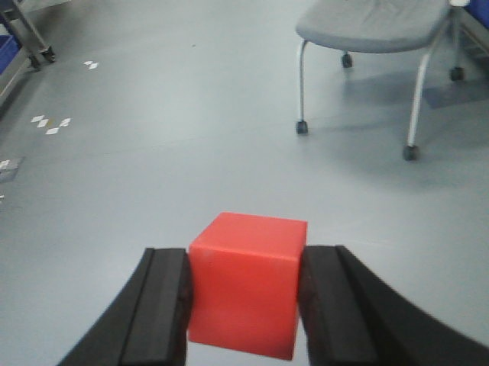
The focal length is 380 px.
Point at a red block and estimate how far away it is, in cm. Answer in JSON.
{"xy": [245, 258], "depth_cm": 11.1}
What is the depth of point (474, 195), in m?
1.157
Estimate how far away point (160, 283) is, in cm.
9.8
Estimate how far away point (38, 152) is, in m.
1.946
